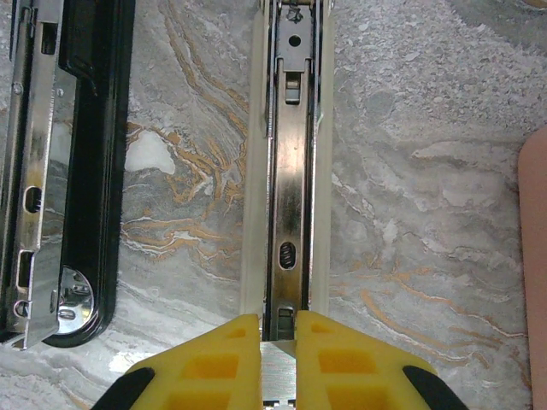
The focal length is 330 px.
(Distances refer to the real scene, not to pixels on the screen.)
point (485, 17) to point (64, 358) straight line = 8.9 inches.
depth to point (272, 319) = 4.2 inches.
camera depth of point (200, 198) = 5.5 inches.
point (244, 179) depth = 5.4 inches.
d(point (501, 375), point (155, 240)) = 6.1 inches.
